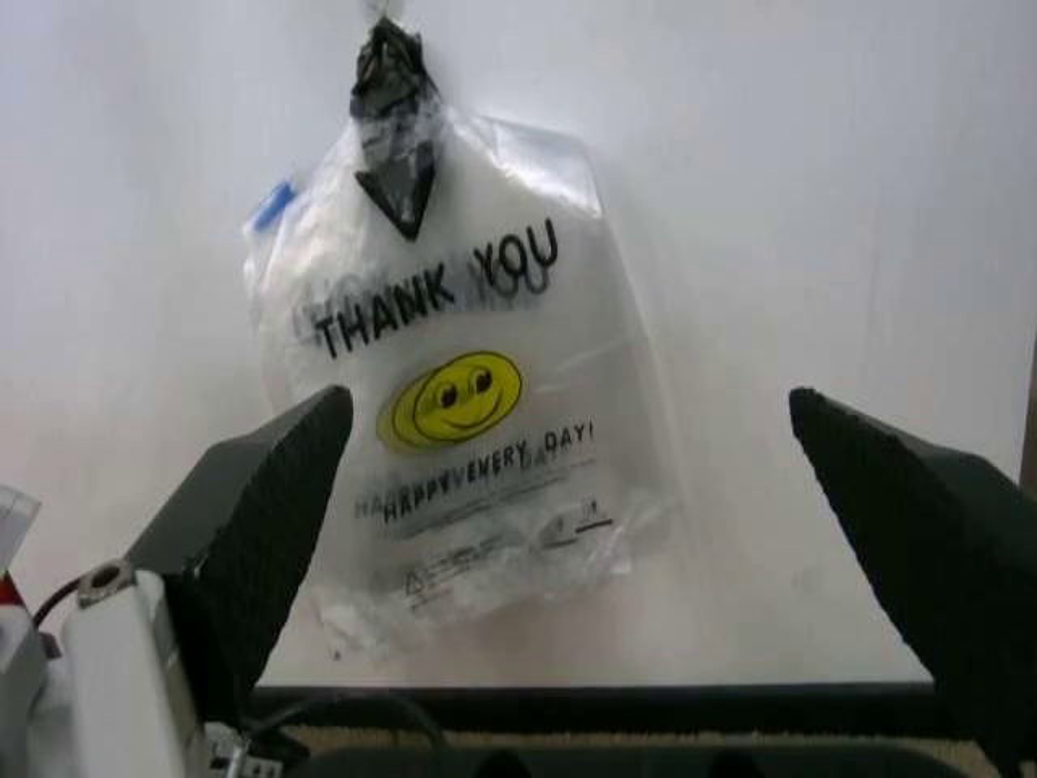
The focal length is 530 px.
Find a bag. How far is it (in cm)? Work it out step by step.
Location: (438, 274)
Opposite edges: (265, 360), (626, 283)
Apparent size = √((626 − 265)² + (360 − 283)²) = 369 px
Real size ≈ 34.1 cm
Depth = focal length × real size ÷ apparent size = 530 × 34.1 ÷ 369 = 49.0 cm
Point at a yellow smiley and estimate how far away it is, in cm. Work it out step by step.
Location: (456, 401)
Opposite edges: (382, 437), (518, 372)
Apparent size = √((518 − 382)² + (437 − 372)²) = 151 px
Real size ≈ 13.9 cm
Depth = focal length × real size ÷ apparent size = 530 × 13.9 ÷ 151 = 48.8 cm
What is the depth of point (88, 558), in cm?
74.0
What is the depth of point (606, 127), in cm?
45.1
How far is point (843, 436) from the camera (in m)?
0.101
